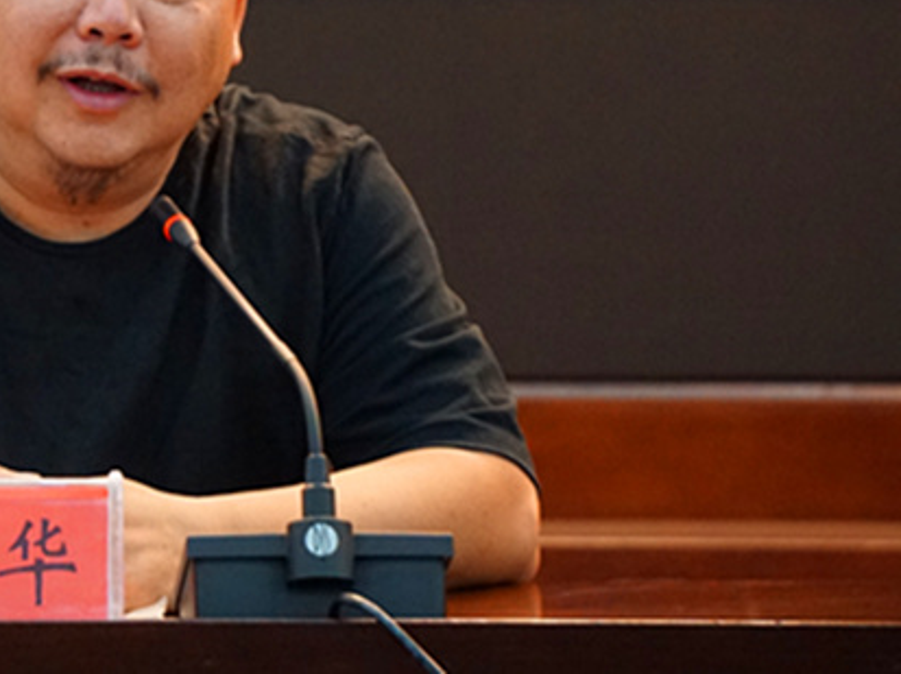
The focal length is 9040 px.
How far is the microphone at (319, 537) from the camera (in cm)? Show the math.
Edges: (173, 201), (197, 620)
Actual size parallel to the image plane: about 23.1 cm
Apparent size = sqrt((197 - 173)^2 + (620 - 201)^2) = 420 px
Distance from the camera = focal length * actual size / apparent size = 9040 * 23.1 / 420 = 497.2 cm
